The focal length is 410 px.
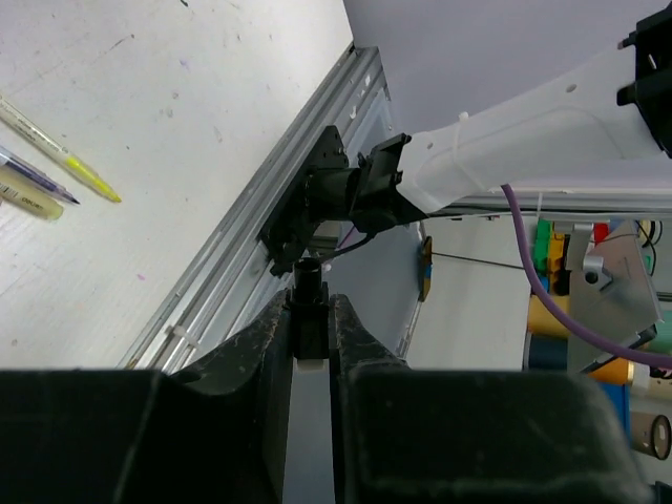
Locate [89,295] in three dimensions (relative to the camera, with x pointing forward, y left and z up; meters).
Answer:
(0.273, 0.159, -0.026)

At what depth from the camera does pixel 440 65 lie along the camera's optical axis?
617mm

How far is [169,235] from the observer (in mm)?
327

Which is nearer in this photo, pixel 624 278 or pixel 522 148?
pixel 522 148

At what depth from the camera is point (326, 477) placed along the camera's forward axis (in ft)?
2.001

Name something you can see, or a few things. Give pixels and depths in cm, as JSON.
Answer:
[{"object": "white pen barrel", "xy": [310, 365], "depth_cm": 14.0}]

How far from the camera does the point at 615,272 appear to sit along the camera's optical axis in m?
0.823

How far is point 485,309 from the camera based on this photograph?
2.573 meters

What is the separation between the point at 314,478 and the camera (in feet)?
1.893

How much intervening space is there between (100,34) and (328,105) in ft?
1.014

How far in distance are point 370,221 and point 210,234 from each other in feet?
0.528

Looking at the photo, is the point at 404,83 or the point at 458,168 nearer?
the point at 458,168

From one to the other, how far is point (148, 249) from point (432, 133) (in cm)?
26.3

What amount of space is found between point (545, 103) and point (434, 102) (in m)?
0.407

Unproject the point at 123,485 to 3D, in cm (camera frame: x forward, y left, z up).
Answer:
(3.4, 1.7, -1.9)

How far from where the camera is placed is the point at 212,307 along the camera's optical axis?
0.379 m

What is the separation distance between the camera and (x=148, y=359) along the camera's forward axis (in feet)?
1.052

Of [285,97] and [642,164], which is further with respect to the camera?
[642,164]
